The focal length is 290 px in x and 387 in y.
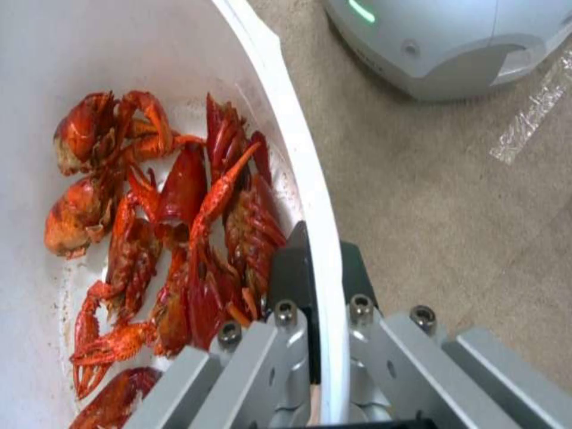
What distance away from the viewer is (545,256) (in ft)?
1.906

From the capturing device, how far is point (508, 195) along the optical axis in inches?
23.75

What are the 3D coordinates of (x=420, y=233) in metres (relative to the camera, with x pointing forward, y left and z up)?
(0.652, -0.307, -0.034)

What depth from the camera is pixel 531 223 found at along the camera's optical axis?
1.935 feet

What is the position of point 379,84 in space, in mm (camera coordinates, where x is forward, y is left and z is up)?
(684, -225, 229)

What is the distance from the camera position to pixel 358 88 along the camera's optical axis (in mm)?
701

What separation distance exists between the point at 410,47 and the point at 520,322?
47.6cm

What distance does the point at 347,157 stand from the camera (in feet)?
2.323

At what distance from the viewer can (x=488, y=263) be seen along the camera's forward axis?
0.611 m

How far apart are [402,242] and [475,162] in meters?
0.199

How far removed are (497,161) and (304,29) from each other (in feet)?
1.653

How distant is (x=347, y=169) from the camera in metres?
0.708

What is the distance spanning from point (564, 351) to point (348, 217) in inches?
18.23

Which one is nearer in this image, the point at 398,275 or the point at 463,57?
the point at 463,57

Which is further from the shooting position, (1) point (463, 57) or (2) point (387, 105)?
(2) point (387, 105)

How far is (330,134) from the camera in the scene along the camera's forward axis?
2.367 feet
